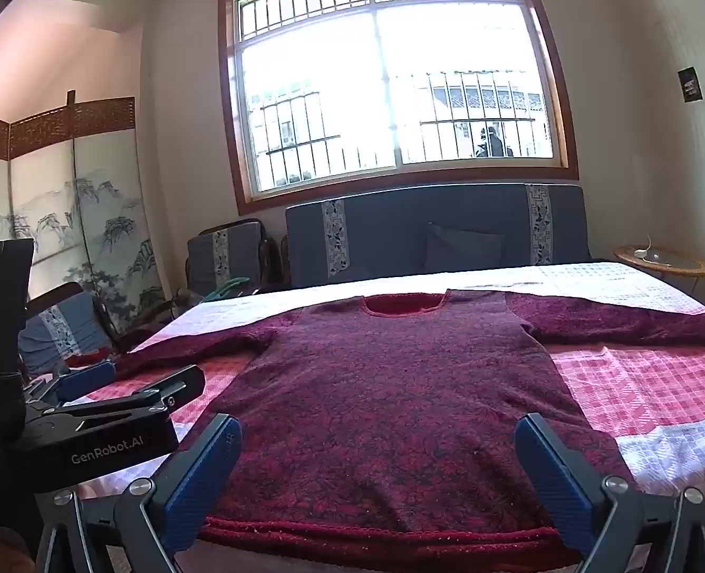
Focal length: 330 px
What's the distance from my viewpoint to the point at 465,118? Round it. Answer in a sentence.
It's 1.6 metres away.
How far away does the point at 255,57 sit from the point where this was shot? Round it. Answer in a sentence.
It's 1.8 metres away.
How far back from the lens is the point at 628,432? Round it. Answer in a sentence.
It's about 0.2 metres away.
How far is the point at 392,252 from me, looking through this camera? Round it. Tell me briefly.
1.5 metres from the camera.
